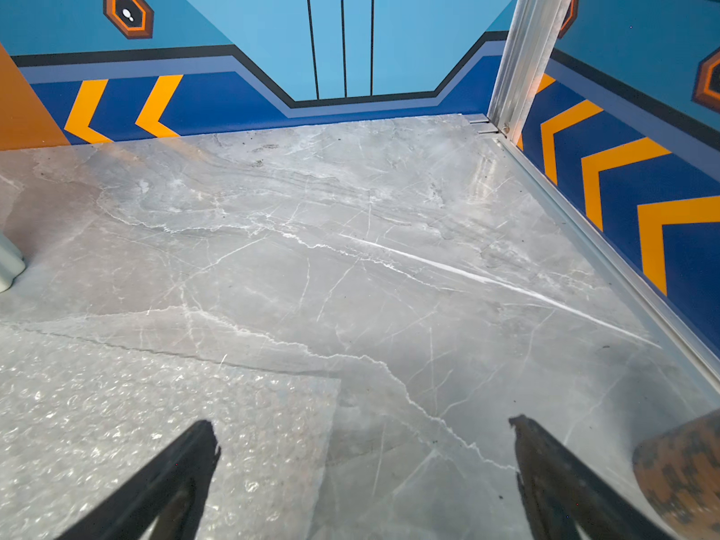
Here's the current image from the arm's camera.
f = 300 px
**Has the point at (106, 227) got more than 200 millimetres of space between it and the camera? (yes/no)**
Yes.

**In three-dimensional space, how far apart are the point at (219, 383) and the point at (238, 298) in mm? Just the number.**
58

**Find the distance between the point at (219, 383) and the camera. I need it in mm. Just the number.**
180

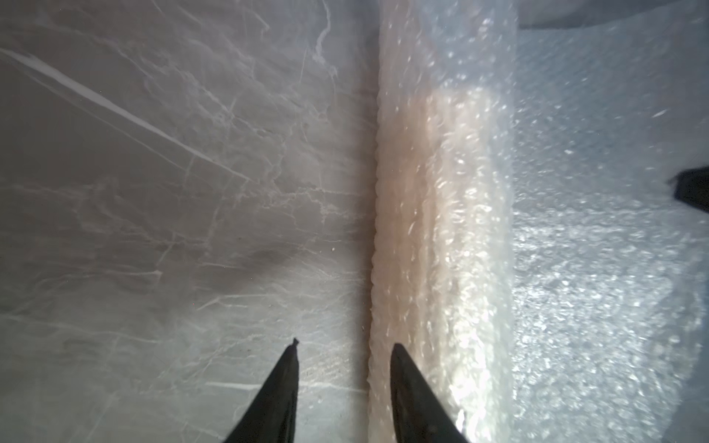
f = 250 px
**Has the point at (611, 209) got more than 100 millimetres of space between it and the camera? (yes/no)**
Yes.

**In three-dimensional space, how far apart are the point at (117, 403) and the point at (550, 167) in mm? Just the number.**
304

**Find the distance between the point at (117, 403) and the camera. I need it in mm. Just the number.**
134

